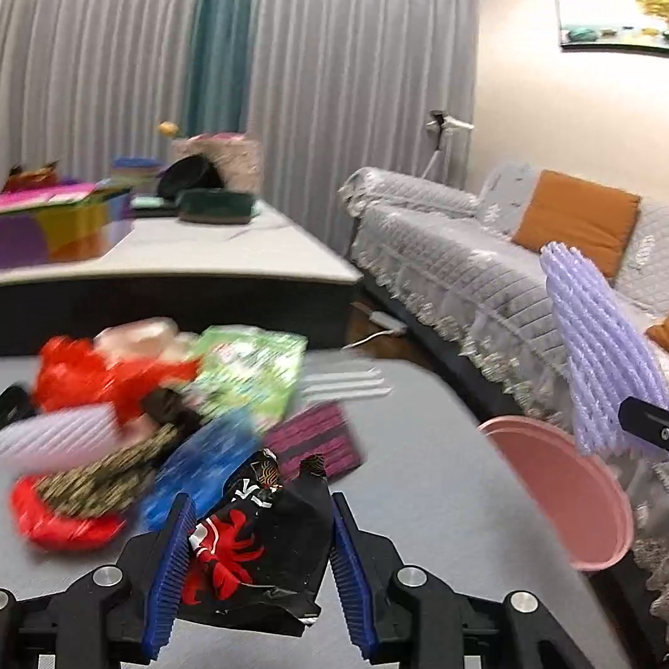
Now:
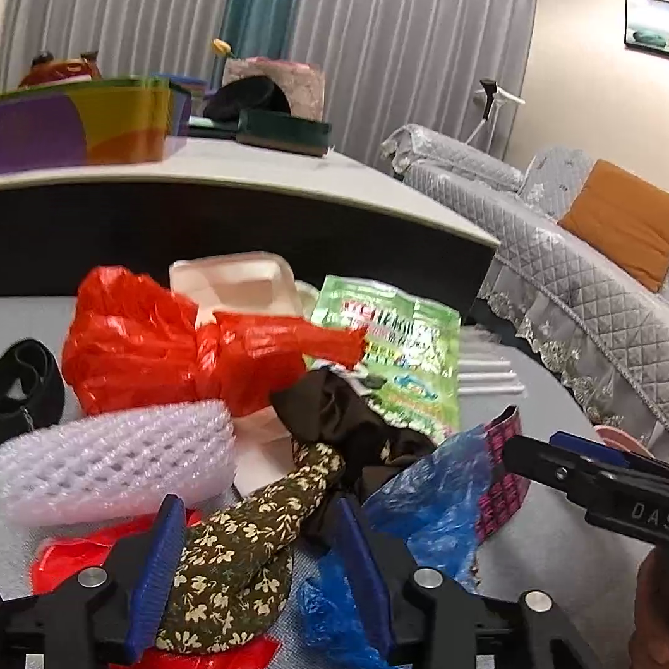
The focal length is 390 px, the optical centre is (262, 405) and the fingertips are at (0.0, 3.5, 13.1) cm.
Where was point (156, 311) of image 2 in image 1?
[82, 361]
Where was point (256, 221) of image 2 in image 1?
[177, 290]
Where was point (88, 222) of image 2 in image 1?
[54, 305]
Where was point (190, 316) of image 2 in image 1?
[101, 363]
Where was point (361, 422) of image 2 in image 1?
[182, 411]
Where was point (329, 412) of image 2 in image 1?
[167, 408]
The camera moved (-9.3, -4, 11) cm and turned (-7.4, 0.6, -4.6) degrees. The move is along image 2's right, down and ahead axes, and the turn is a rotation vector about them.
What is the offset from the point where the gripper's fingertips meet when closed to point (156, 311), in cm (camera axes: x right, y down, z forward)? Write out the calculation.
Match in image 1: (82, 361)
Lens distortion: too large to triangulate
Depth by eye ~ 15.7 cm
Right of the camera ~ -4.5 cm
Down from the camera ~ -4.0 cm
From the fingertips = (right, down, depth) - fingertips = (-4.5, -4.0, 15.7) - (0.0, 3.5, 13.1) = (-4.5, -7.5, 2.6) cm
Between the fingers? no
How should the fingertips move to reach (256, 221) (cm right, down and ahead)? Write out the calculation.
Match in image 1: (177, 290)
Lens distortion: too large to triangulate
Depth by eye ~ 25.3 cm
Right of the camera ~ -0.4 cm
Down from the camera ~ -13.0 cm
From the fingertips = (right, down, depth) - fingertips = (-0.4, -13.0, 25.3) - (0.0, 3.5, 13.1) = (-0.4, -16.5, 12.2) cm
Between the fingers? no
